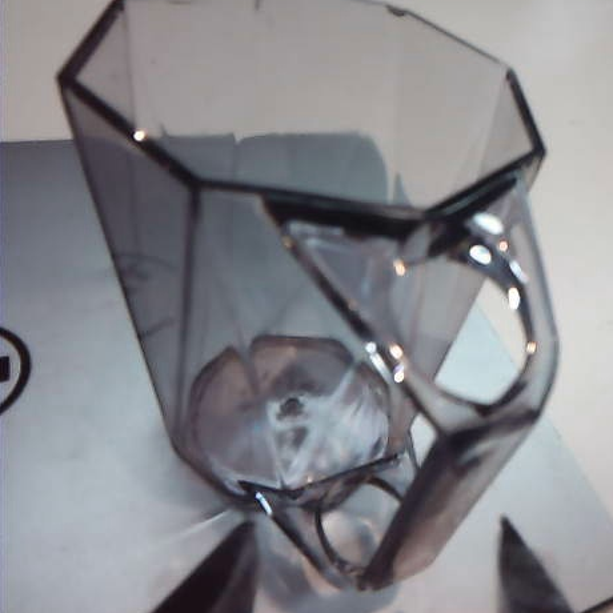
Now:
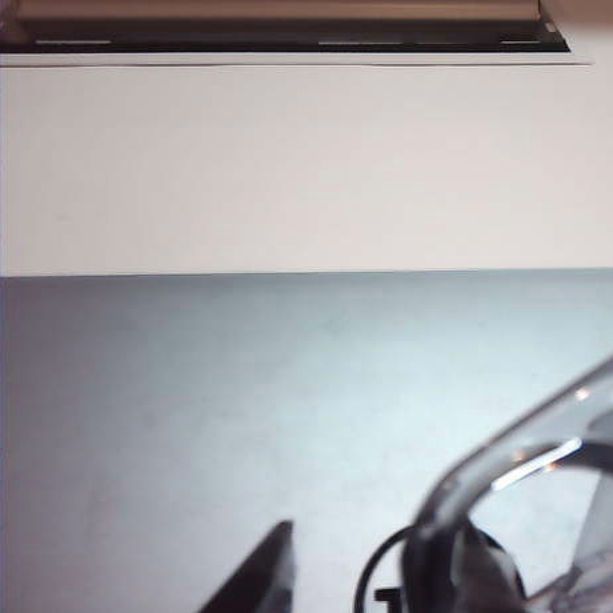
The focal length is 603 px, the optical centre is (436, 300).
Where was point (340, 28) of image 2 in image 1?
out of view
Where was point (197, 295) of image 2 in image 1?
out of view
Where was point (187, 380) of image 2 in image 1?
out of view
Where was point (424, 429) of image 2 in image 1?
out of view
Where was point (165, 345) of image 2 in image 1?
out of view
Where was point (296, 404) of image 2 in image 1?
out of view
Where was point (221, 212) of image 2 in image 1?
out of view
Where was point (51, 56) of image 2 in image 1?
out of view
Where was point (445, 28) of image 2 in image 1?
out of view
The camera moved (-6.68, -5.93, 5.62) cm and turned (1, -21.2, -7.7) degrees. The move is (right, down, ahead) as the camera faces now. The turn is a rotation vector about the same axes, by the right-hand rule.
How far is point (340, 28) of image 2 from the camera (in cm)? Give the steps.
Same point in image 1: out of view, so can't triangulate
Depth ≈ 40.8 cm
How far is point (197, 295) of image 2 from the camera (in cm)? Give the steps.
Same point in image 1: out of view, so can't triangulate
Depth ≈ 20.2 cm
